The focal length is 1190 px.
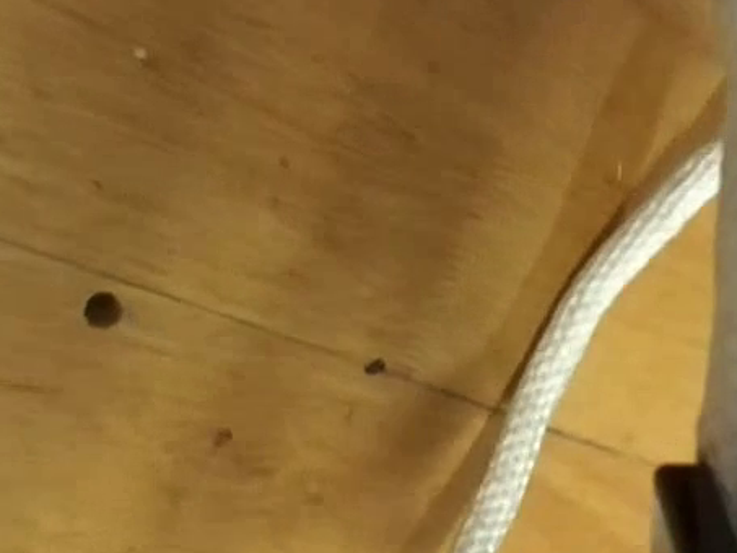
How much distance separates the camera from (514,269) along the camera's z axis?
358 millimetres

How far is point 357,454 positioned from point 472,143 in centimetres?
9.8

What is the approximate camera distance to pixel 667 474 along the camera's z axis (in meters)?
0.160

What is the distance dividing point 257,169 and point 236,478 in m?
0.089

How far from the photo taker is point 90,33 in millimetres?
300

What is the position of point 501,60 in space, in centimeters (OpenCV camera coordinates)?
(3.8, -6.0, 33.8)

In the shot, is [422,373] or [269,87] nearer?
[269,87]

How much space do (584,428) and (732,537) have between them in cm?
24.8

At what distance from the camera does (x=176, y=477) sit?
0.339m

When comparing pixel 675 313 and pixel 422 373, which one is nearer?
pixel 422 373

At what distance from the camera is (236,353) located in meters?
0.335

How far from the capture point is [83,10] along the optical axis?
0.299 meters

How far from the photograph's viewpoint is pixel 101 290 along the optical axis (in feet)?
1.043

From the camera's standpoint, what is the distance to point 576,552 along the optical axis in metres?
0.398

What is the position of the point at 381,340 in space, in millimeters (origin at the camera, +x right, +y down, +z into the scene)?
(4, 19, 349)

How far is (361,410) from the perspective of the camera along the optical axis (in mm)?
353

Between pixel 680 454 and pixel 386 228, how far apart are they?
0.462ft

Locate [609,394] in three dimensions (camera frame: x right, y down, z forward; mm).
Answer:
(79, 39, 383)

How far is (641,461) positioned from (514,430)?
5.9cm

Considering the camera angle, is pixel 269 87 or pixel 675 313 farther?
pixel 675 313

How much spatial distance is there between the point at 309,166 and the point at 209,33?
43 mm

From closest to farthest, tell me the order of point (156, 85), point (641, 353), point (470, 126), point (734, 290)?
1. point (734, 290)
2. point (156, 85)
3. point (470, 126)
4. point (641, 353)

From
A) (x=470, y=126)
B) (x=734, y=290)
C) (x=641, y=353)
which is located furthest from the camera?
(x=641, y=353)
